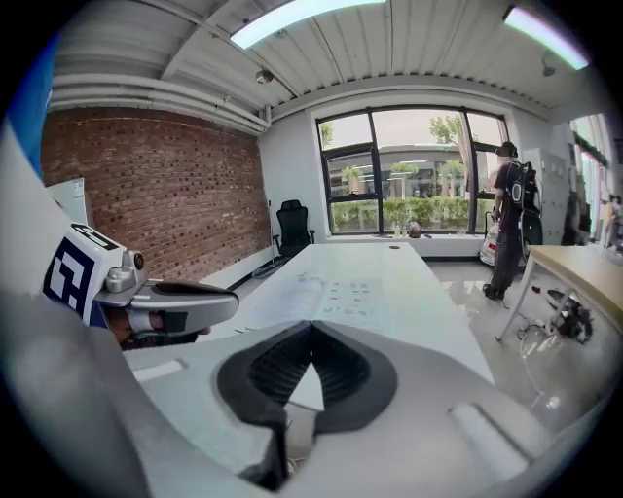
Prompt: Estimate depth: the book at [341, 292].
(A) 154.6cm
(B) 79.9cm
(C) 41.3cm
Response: C

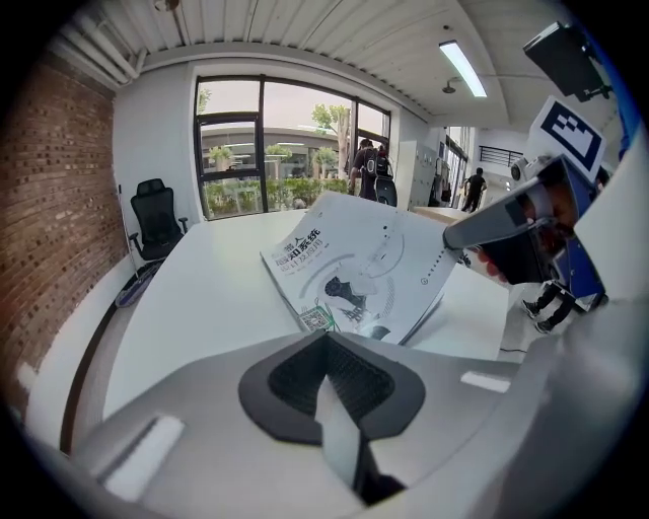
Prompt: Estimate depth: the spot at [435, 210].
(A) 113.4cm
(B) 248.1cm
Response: A

